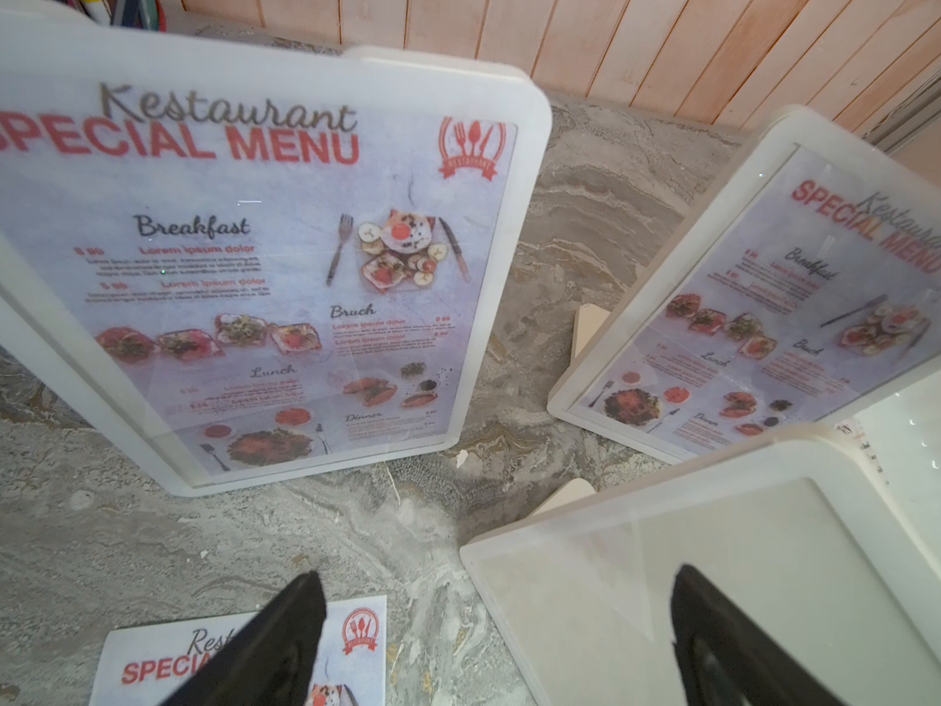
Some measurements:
horizontal and vertical TCP correction for the white plastic menu holder at (233, 224)	left 0.076 metres; up 0.069 metres
the white plastic menu holder at (233, 224) forward distance from tips along the approach axis	0.057 metres
